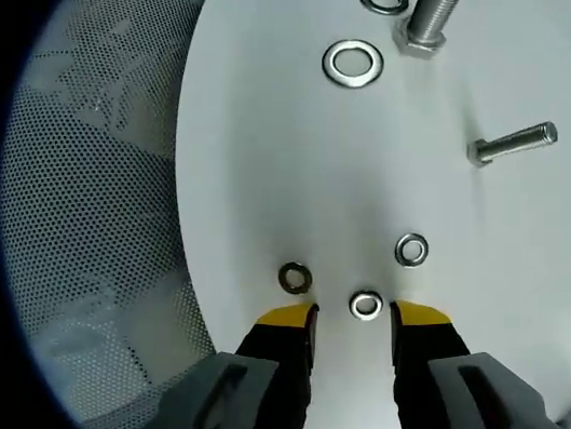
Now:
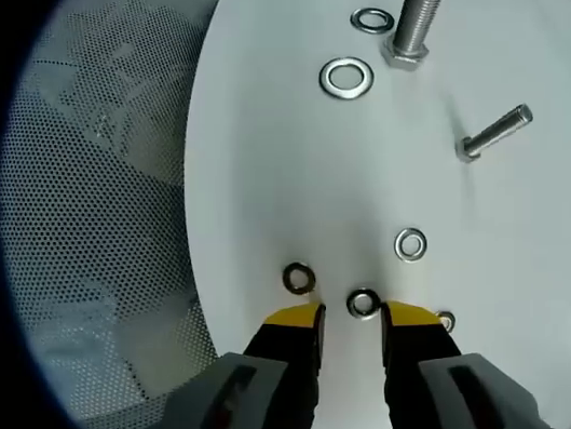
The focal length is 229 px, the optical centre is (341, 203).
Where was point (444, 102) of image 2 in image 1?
[458, 97]
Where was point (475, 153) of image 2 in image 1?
[488, 159]
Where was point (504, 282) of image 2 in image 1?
[501, 289]
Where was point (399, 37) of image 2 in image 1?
[415, 22]
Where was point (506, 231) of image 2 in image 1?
[509, 239]
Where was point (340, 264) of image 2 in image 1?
[339, 266]
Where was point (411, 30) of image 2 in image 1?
[430, 17]
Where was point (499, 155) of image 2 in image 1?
[510, 159]
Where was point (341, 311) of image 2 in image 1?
[342, 312]
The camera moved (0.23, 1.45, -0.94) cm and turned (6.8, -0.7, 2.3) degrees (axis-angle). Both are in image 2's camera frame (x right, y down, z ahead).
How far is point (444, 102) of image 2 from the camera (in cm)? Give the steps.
Match in image 1: (458, 97)
Lens distortion: too large to triangulate
Estimated depth ≈ 13.5 cm
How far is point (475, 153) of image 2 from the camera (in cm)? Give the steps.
Match in image 1: (488, 159)
Lens distortion: too large to triangulate
Estimated depth ≈ 12.3 cm
